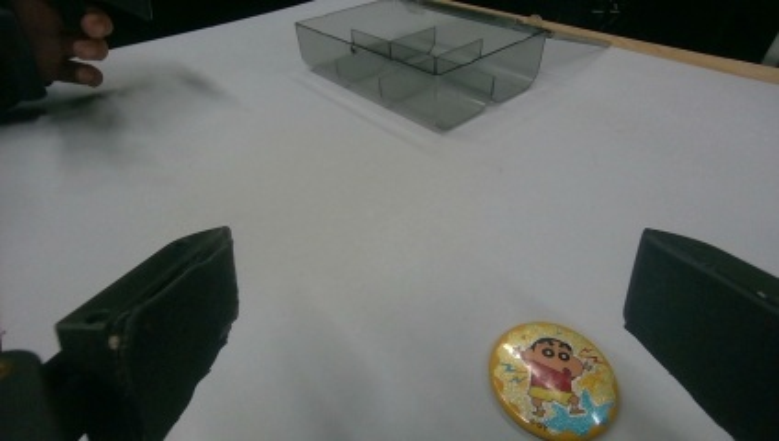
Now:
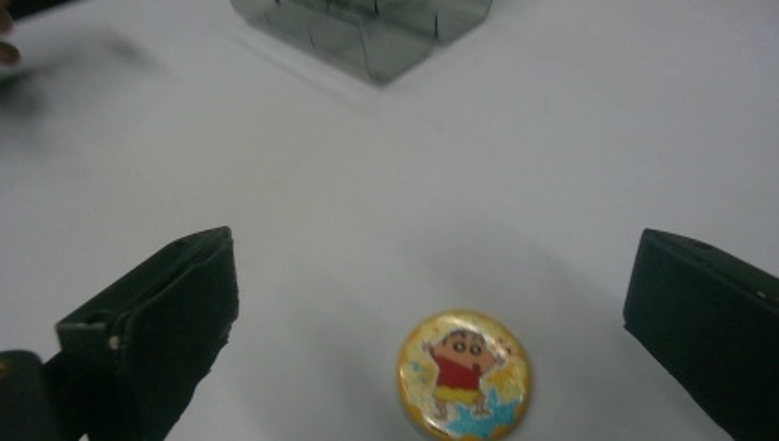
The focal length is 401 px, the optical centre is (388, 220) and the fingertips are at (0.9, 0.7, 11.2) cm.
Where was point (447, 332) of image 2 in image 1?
[534, 339]
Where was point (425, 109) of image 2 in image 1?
[486, 154]
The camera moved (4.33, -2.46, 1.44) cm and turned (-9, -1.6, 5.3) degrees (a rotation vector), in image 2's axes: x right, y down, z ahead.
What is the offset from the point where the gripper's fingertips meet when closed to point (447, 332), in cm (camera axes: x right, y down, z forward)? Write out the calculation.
Match in image 1: (534, 339)
Lens distortion: small
Corrected for the turn = (534, 339) rotated by (9, 1.6, -5.3) degrees = (549, 260)
Shift in x = 549 - 447 = 102 px
Pixels from centre = 549 - 388 = 161 px
Depth = (focal length * move right - pixels from centre * move ahead) / shift = (401 * 4.33 - 161 * 1.44) / 102 = (1736.33 - 231.84) / 102 = 1504.49 / 102 = 14.7 cm
Right of the camera = (x - centre x) * depth / focal length = (447 - 388) * 14.7 / 401 = 2.2 cm
Down from the camera = (y - centre y) * depth / focal length = (332 - 220) * 14.7 / 401 = 4.1 cm
From the fingertips = (right, down, depth) - fingertips = (2.2, 4.1, 14.7) - (0.9, 0.7, 11.2) = (1.3, 3.4, 3.5) cm
Between the fingers? no
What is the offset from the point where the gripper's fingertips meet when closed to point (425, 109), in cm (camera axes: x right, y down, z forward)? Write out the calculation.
Match in image 1: (486, 154)
Lens distortion: small
Corrected for the turn = (486, 154) rotated by (9, 1.6, -5.3) degrees = (492, 76)
Shift in x = 492 - 425 = 67 px
Pixels from centre = 492 - 388 = 104 px
Depth = (focal length * move right - pixels from centre * move ahead) / shift = (401 * 4.33 - 104 * 1.44) / 67 = (1736.33 - 149.76) / 67 = 1586.57 / 67 = 23.7 cm
Right of the camera = (x - centre x) * depth / focal length = (425 - 388) * 23.7 / 401 = 2.2 cm
Down from the camera = (y - centre y) * depth / focal length = (109 - 220) * 23.7 / 401 = -6.6 cm
From the fingertips = (right, down, depth) - fingertips = (2.2, -6.6, 23.7) - (0.9, 0.7, 11.2) = (1.3, -7.3, 12.5) cm
Between the fingers? no
